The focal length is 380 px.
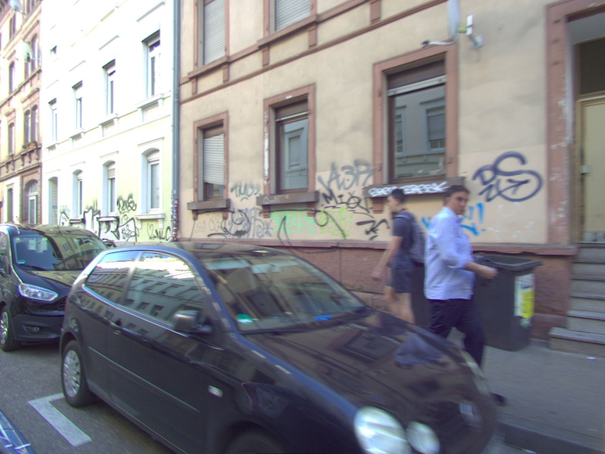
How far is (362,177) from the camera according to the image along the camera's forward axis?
6.32 metres

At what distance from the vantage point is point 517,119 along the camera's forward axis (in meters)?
4.91

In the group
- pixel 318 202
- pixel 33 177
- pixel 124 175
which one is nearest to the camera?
pixel 318 202

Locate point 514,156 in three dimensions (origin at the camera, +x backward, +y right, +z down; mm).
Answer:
(-4954, 2733, -888)

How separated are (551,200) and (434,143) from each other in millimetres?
6340

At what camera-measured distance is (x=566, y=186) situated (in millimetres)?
4600

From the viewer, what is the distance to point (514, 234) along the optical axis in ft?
16.2

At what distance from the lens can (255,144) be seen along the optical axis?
795 centimetres

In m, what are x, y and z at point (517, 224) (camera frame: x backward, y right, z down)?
(-4.90, 2.74, -0.03)

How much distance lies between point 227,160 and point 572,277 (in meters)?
6.63

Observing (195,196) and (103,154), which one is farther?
(103,154)

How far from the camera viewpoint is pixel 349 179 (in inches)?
257

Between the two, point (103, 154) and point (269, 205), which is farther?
point (103, 154)

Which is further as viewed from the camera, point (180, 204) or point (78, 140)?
point (78, 140)

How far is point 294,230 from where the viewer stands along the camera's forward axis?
721cm

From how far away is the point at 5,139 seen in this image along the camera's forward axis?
2075cm

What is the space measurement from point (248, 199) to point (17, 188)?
17.6 m

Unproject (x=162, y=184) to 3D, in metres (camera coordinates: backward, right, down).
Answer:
(-10.18, -3.84, -1.14)

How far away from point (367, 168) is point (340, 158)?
60 cm

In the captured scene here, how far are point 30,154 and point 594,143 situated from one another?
2104 cm

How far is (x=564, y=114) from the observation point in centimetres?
457

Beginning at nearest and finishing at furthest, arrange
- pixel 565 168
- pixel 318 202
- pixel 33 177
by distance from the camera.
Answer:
1. pixel 565 168
2. pixel 318 202
3. pixel 33 177

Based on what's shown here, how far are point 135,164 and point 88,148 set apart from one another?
3.67 meters
